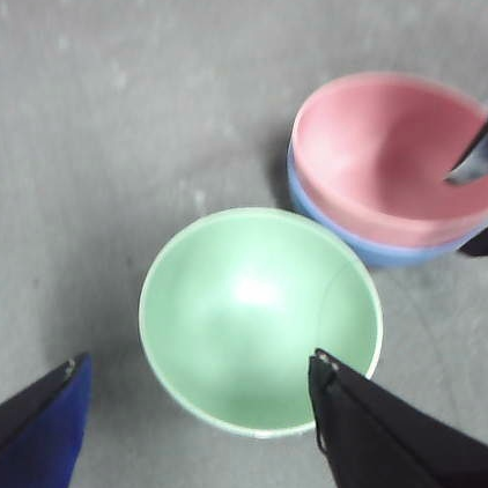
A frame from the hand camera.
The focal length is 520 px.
<question>If the fingertips moved straight toward the green bowl near (258,315) and could travel 10 cm, would they fall short of it?
A) Yes
B) No</question>
<answer>A</answer>
<question>Keeping the camera still, which direction would the red bowl near (396,150) have to move to be centred left-to-right in the image? Pick left or right.
A) left
B) right</question>
<answer>A</answer>
<question>As seen in the frame, should the green bowl near (258,315) be carried up or down to reach the red bowl near (396,150)?
A) down
B) up</question>
<answer>B</answer>
<question>Moving 20 cm along the pointing direction, do the gripper's fingertips overshoot the red bowl near (396,150)?
A) Yes
B) No</question>
<answer>B</answer>
